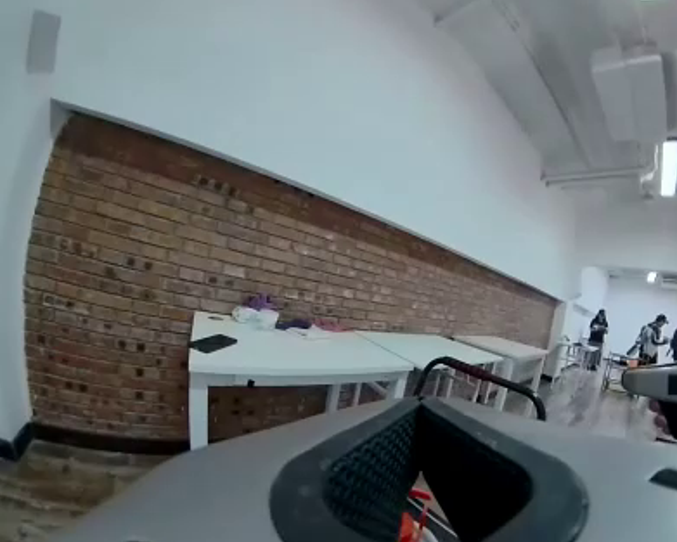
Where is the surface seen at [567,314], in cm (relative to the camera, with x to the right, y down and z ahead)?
(358.0, 71.3, 309.5)

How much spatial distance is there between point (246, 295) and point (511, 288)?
2.55 metres

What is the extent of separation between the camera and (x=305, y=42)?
108.8 cm

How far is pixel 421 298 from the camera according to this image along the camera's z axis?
178.2 centimetres

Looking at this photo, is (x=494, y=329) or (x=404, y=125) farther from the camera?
(x=494, y=329)

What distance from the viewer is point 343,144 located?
4.138ft

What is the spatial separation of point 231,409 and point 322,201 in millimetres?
1164

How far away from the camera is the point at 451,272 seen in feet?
6.23

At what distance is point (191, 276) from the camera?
3.792ft

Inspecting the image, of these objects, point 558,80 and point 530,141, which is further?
point 530,141

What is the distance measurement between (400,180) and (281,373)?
1190mm

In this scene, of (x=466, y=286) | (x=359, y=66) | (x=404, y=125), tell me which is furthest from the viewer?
(x=466, y=286)

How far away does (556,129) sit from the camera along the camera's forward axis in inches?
74.51

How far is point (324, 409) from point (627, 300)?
250.86 inches

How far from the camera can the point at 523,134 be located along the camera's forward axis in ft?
6.86

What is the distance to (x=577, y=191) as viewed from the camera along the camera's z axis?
2.80m

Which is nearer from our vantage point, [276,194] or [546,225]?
[276,194]

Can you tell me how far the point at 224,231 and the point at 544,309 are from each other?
12.860ft

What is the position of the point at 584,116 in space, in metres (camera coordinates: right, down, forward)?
(2.351, -1.642, 1.649)

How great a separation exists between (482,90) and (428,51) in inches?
26.14

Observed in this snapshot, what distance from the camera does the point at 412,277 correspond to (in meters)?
1.73

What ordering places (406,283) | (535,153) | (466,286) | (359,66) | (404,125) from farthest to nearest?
(535,153) > (466,286) > (406,283) > (404,125) > (359,66)

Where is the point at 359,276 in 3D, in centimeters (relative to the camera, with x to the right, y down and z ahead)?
(11.9, 3.0, 153.7)
